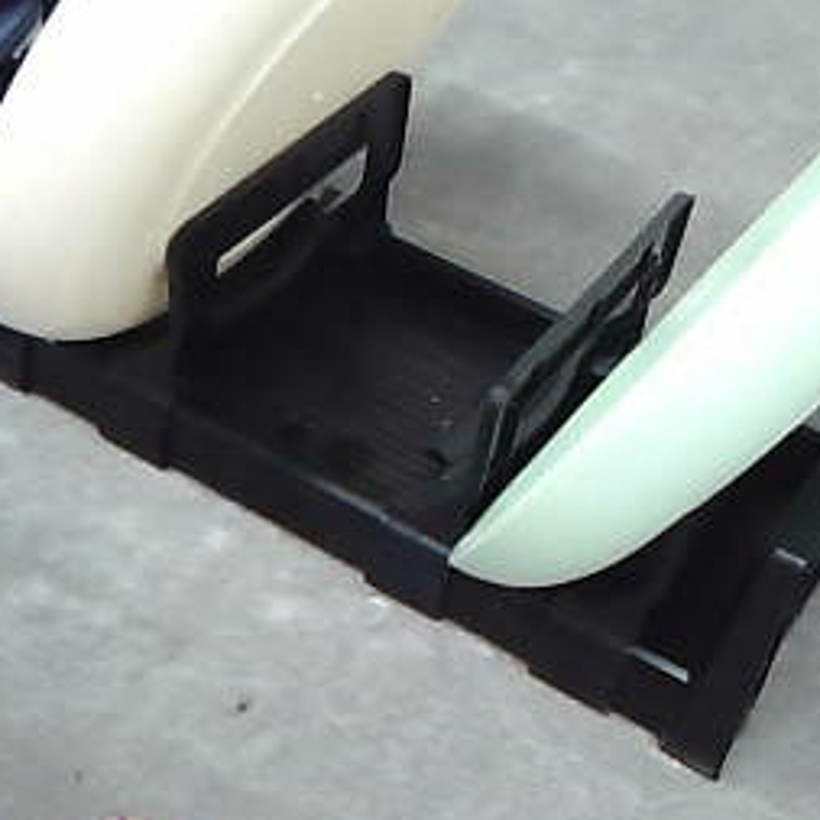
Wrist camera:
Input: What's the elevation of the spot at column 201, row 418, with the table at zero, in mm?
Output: 21
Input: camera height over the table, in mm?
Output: 296
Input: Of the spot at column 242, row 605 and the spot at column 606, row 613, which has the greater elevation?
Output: spot at column 606, row 613
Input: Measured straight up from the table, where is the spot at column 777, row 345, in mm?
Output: 139
